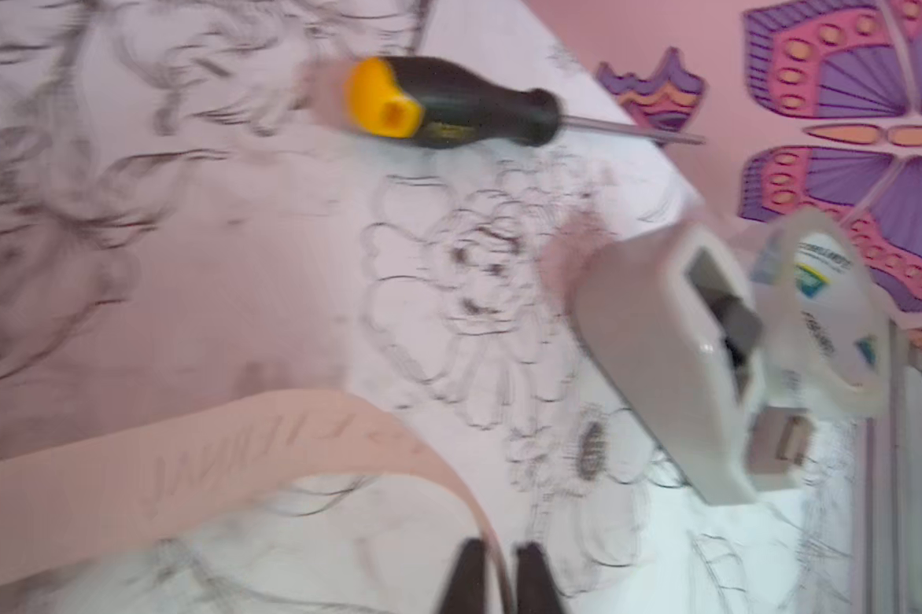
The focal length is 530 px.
> In its own camera frame, must the tool tip rise or drop to point straight at the small screwdriver seen at (416, 99)?
up
> how much left or right till im lined up with the small screwdriver seen at (416, 99)
In m, please. Count right as positive.
-0.026
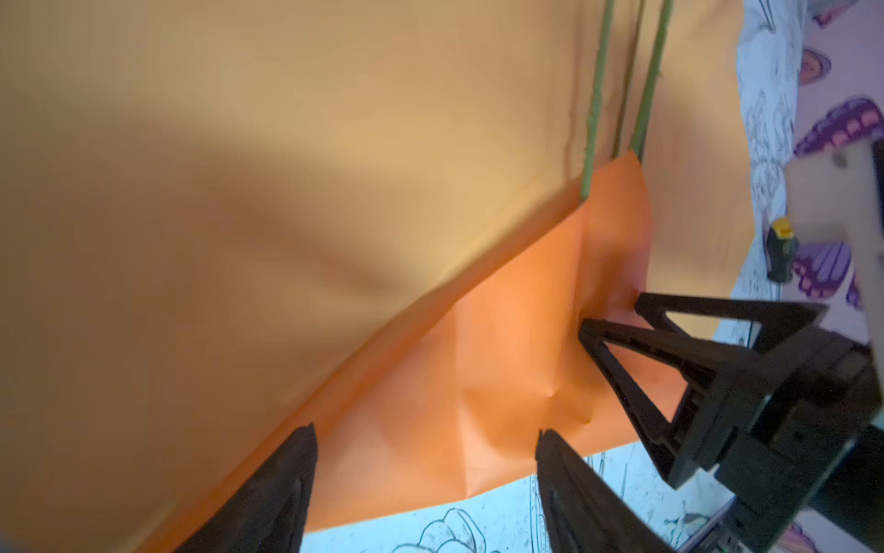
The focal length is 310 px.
> how much left or right till im lined up with the orange paper seen at (431, 411)
In m, please. Use signs: + is right.
+0.004
